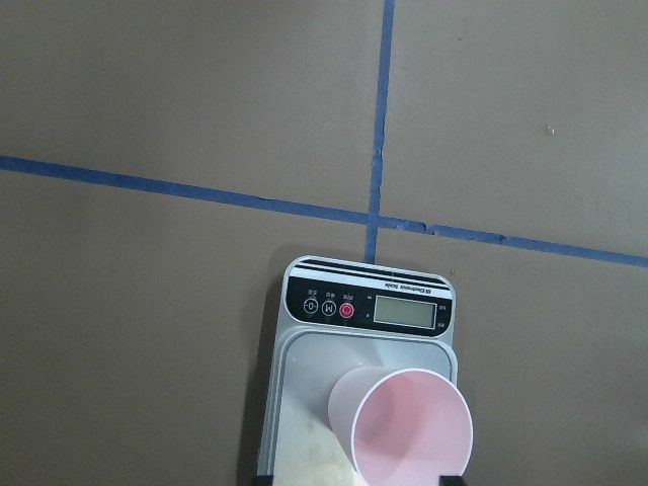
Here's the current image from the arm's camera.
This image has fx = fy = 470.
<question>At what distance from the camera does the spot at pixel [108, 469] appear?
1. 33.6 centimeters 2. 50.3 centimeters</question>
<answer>1</answer>
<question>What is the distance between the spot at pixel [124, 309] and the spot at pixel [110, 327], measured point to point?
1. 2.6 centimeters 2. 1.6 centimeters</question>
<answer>2</answer>
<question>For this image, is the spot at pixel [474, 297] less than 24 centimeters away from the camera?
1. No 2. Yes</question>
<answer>1</answer>
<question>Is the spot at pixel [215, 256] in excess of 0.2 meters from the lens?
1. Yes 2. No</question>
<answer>1</answer>
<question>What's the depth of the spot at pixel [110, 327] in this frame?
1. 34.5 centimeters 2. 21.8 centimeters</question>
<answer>1</answer>
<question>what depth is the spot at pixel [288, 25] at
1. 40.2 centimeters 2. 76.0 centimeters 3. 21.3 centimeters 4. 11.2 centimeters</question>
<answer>1</answer>
